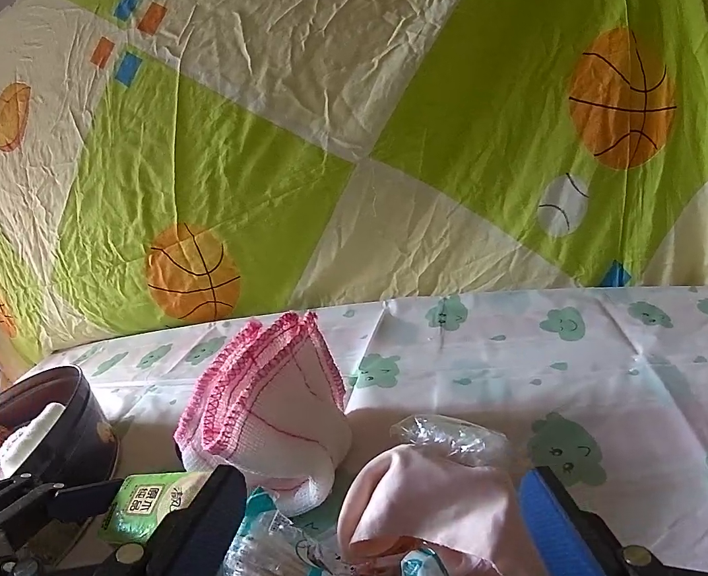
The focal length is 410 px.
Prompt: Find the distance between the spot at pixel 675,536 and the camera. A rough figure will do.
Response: 12 cm.

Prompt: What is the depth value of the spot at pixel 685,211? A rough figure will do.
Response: 35 cm.

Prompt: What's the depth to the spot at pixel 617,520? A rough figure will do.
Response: 14 cm.

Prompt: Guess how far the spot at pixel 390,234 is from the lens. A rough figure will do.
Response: 46 cm.

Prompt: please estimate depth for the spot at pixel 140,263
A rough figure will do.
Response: 51 cm.

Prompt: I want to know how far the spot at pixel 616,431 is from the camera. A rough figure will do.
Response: 20 cm.

